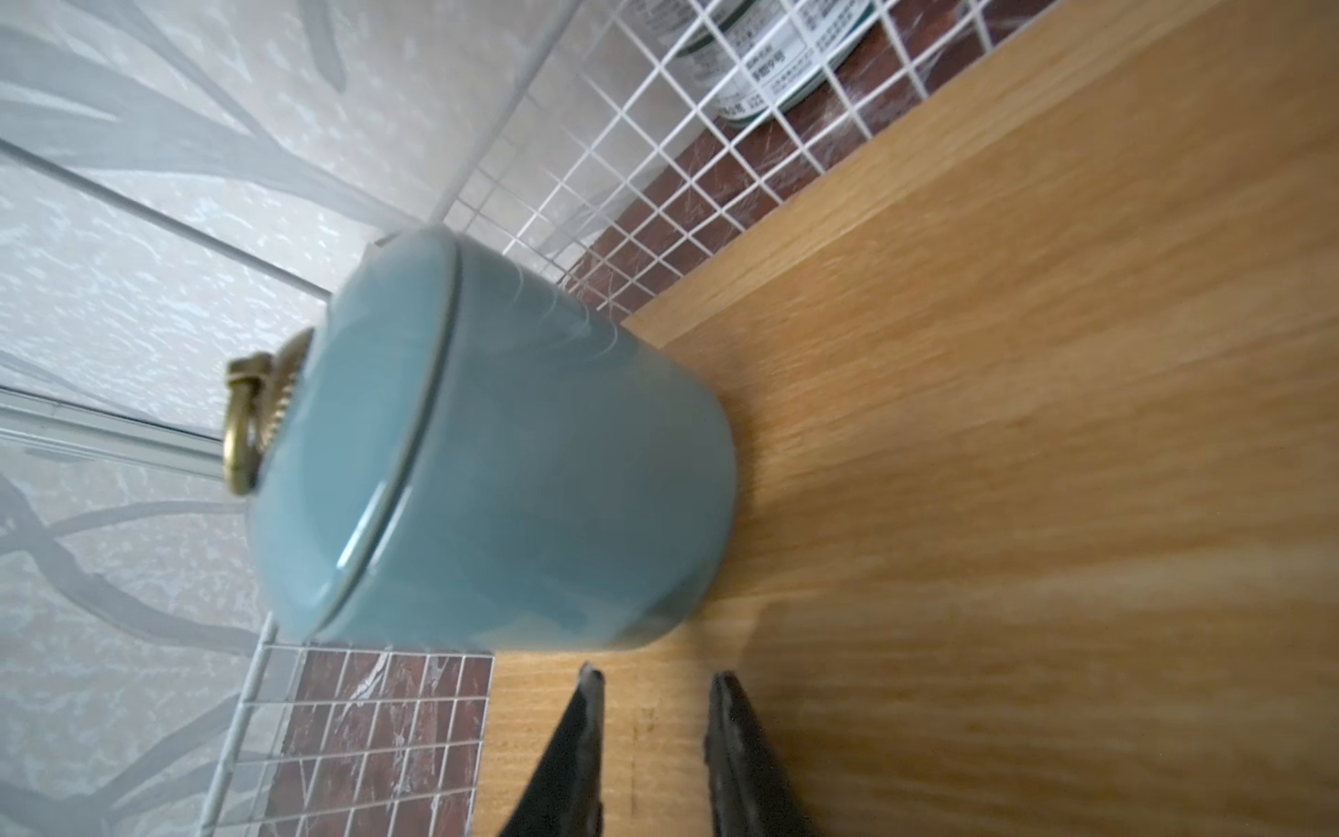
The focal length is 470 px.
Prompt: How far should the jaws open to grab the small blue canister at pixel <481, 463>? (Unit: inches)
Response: 2.6 inches

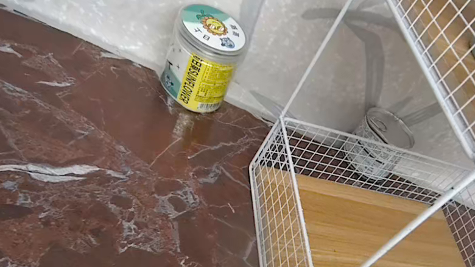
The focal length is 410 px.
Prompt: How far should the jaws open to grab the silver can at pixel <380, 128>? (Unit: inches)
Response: 2.7 inches

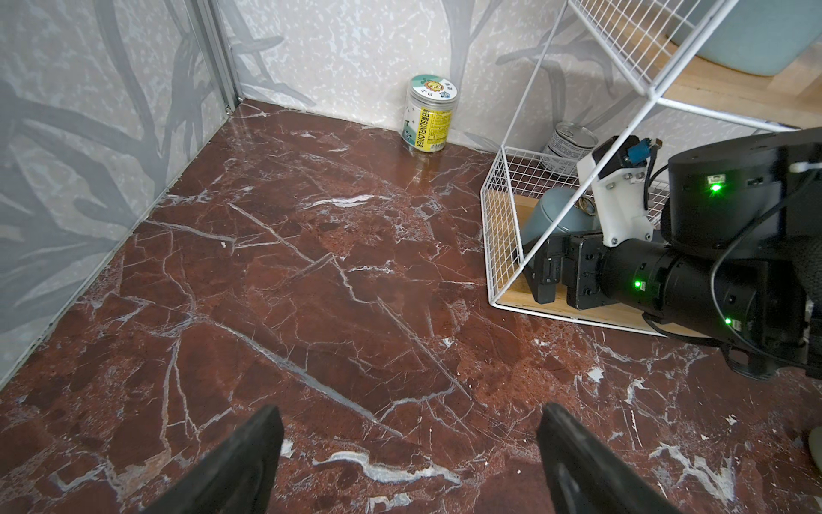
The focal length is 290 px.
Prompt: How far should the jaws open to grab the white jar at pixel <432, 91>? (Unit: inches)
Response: 3.0 inches

